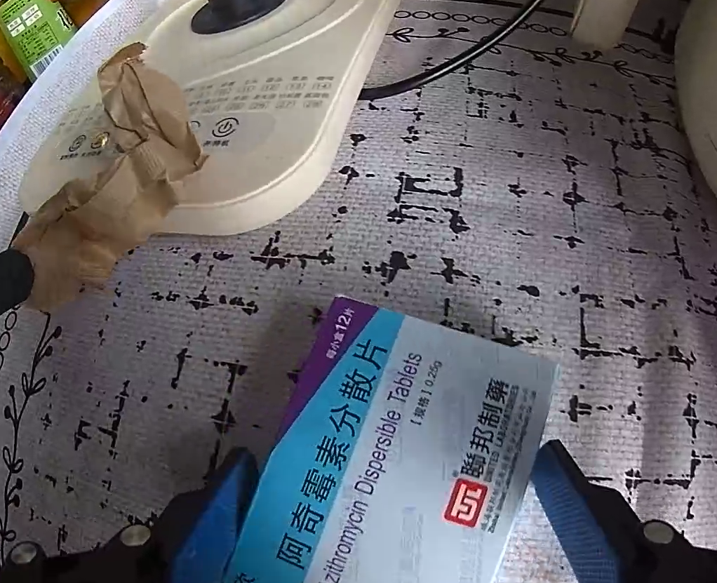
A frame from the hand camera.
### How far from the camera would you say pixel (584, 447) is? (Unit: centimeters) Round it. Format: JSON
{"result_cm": 11}

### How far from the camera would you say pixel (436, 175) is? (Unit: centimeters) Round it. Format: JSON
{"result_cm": 16}

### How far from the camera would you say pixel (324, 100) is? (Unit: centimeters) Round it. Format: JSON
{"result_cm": 15}

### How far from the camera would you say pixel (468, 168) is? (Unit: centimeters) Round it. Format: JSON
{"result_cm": 16}

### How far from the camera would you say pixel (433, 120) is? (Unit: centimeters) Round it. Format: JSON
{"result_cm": 17}

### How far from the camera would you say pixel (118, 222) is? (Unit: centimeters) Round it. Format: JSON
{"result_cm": 12}

